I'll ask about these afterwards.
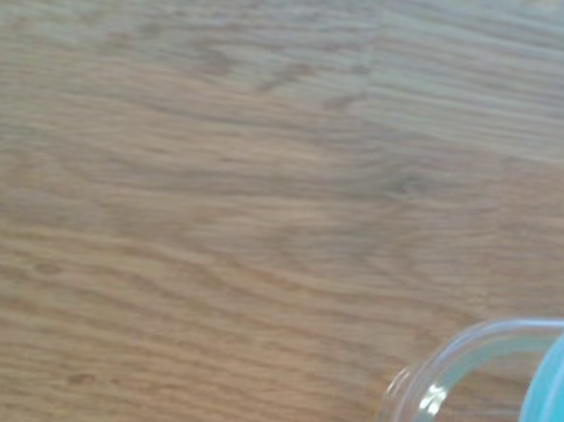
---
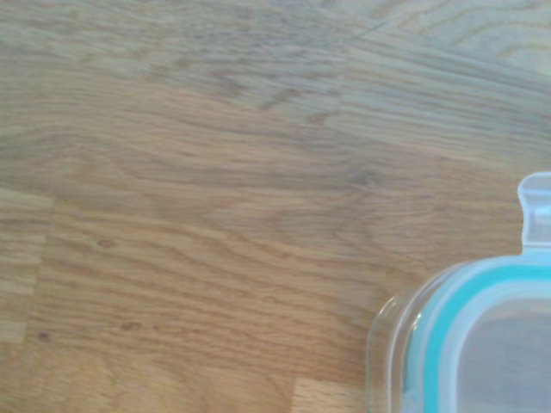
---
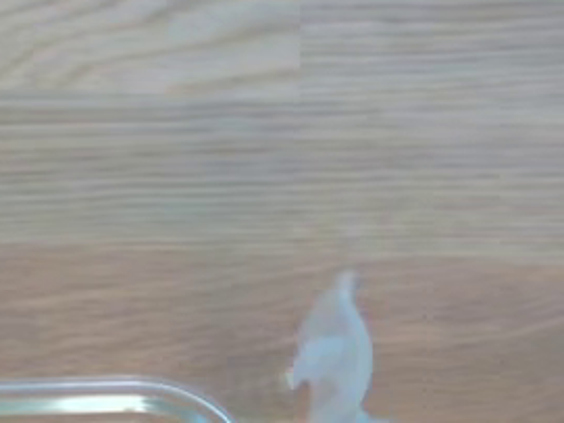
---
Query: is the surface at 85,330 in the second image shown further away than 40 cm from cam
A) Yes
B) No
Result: B)
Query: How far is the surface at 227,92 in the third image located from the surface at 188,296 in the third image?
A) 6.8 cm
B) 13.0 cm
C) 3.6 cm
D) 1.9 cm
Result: A)
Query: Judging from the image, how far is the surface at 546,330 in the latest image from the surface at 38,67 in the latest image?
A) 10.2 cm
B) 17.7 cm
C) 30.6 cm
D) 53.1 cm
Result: B)
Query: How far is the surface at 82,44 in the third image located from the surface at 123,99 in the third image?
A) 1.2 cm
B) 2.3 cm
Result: B)
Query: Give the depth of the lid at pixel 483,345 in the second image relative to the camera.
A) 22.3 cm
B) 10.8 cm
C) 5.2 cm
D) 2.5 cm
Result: A)
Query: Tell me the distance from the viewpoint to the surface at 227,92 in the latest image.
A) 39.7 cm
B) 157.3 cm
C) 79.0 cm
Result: A)
